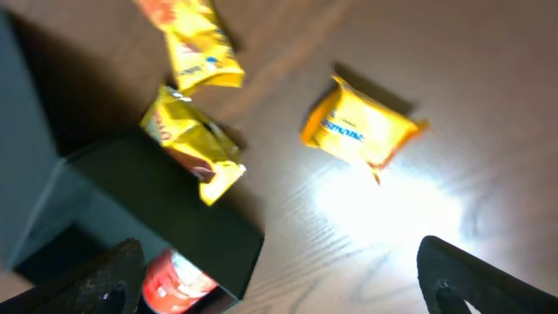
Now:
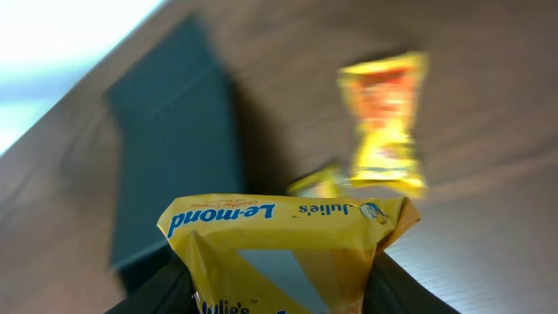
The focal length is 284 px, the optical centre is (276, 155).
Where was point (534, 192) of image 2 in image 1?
[351, 36]
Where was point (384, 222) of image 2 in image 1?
moved
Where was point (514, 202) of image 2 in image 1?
[338, 55]
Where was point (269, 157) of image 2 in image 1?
[108, 100]
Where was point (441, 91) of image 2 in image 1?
out of view
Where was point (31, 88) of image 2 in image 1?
out of view
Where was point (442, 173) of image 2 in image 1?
[266, 50]
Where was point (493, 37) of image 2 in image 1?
out of view
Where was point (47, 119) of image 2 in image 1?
out of view
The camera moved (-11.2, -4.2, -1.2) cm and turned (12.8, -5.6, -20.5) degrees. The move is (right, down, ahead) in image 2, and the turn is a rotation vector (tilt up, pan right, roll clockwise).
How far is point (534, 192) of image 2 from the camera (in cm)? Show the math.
Match in image 1: (351, 36)
Lens distortion: small
Corrected for the turn = (351, 36) rotated by (-12.8, 5.6, 20.5) degrees = (402, 138)
Shift in x = 402 - 534 = -132 px
Pixels from centre = 402 - 276 = 126 px
Depth = (focal length × move right - pixels from centre × move ahead) / shift = (284 × (-11.2) - 126 × (-1.2)) / (-132) = (-3180.8 - (-151.2)) / (-132) = -3029.6 / (-132) = 23.0 cm
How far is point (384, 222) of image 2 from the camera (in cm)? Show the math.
Match in image 1: it moved, so can't triangulate
Estimated depth ≈ 7.5 cm
